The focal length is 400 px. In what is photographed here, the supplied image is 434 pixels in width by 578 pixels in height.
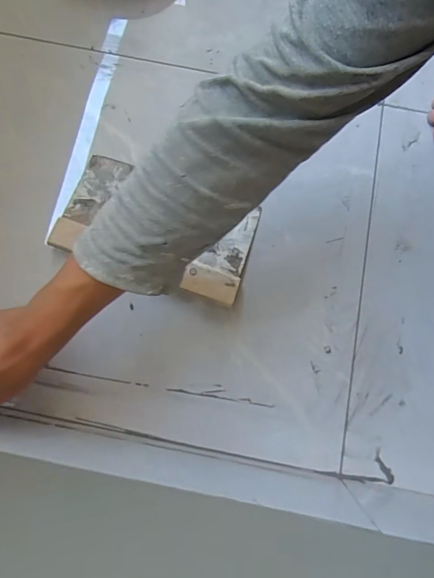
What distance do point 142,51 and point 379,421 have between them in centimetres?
48.3

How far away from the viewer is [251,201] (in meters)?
0.274

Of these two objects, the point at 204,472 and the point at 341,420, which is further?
the point at 341,420

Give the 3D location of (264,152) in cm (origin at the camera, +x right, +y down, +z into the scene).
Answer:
(3.1, -8.9, 24.4)

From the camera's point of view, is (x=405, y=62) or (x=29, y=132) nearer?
(x=405, y=62)

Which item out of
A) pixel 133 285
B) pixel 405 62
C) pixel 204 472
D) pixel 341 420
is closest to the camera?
pixel 405 62

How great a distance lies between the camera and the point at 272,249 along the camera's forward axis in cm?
42.1

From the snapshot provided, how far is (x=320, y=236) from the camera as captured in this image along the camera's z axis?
42.4 cm

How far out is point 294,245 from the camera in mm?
423

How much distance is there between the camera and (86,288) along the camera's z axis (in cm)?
29.2

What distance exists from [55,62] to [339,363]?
469 millimetres

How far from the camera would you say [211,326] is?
420mm

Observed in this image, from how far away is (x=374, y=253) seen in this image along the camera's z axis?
0.421m

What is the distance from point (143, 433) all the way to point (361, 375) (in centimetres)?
22.2

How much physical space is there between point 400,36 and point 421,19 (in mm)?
11

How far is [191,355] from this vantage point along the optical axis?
41.9 cm

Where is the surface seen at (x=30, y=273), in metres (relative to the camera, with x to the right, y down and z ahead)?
(-0.191, -0.019, 0.418)

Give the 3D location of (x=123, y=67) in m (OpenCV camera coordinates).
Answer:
(-0.111, -0.262, 0.437)

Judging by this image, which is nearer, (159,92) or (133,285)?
(133,285)

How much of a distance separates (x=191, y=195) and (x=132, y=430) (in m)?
0.258

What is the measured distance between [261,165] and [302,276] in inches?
7.57

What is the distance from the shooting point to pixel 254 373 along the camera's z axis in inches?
16.43

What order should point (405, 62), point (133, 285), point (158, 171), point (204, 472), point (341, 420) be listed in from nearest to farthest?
point (405, 62)
point (158, 171)
point (133, 285)
point (204, 472)
point (341, 420)
